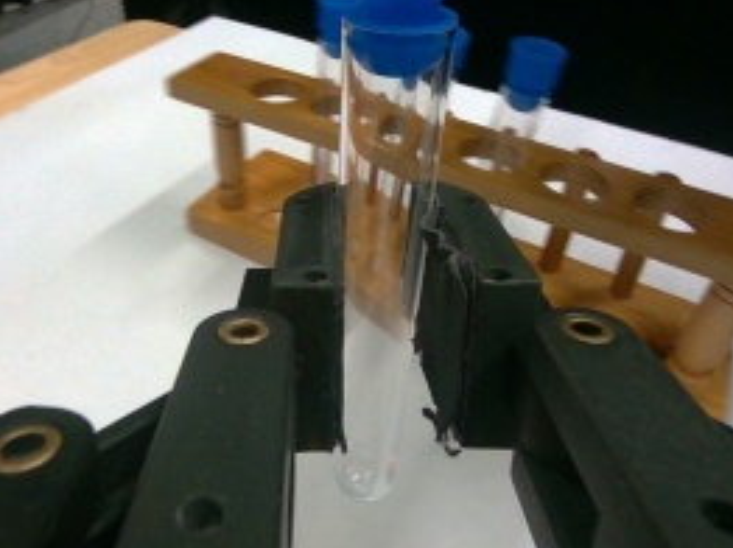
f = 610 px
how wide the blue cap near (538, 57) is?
approx. 0.015 m
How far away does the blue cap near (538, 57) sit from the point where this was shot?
approx. 0.188 m
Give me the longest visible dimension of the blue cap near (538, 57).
approx. 0.023 m
